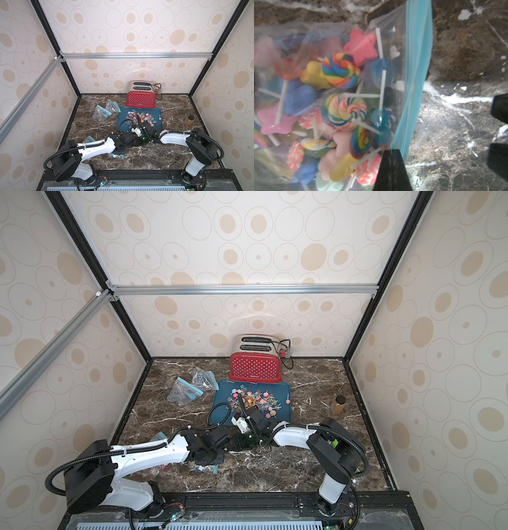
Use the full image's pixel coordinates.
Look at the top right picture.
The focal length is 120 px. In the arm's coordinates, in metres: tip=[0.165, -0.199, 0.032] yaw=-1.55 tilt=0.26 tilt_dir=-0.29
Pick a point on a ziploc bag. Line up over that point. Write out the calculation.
Ziploc bag: pixel (399, 41)
Going straight down, the gripper lands at: (388, 137)
Gap right in the image ~ 0.009 m
Gap up in the image ~ 0.083 m
Image right, in the arm's axes = (cos(yaw), sin(yaw)) = (cos(-1.55), sin(-1.55)) = (0.021, -1.000)
Image up, in the arm's axes = (-sin(yaw), cos(yaw)) = (1.000, 0.021)
Move = gap right * image right + gap up * image up = 0.009 * (0.021, -1.000) + 0.083 * (1.000, 0.021) = (0.083, -0.007) m
Target = tip + move = (0.165, -0.199) + (0.083, -0.007) = (0.248, -0.206) m
Distance to move = sqrt(0.083**2 + (-0.007)**2) = 0.083 m
Lined up to begin with (within 0.02 m)? 0.083 >= 0.02, so no
